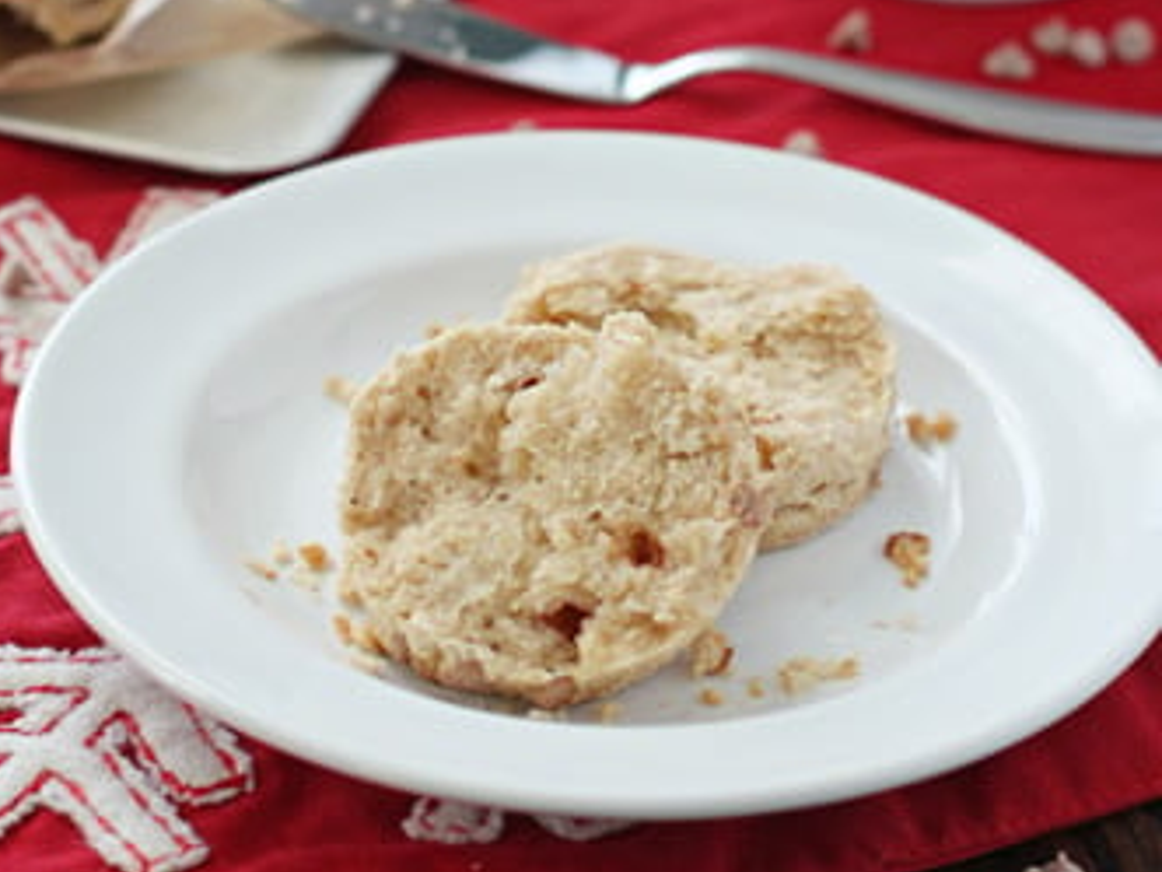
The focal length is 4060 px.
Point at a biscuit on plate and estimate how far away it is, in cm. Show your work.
Location: (547, 506)
Endpoints: (344, 537), (768, 474)
Apparent size = sqrt((768 - 344)^2 + (537 - 474)^2) = 429 px
Physical size: about 5.9 cm
Distance from the camera = focal length * physical size / apparent size = 4060 * 5.9 / 429 = 55.8 cm
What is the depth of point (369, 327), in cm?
61.7
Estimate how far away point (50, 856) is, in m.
0.549
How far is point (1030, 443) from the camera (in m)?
0.589
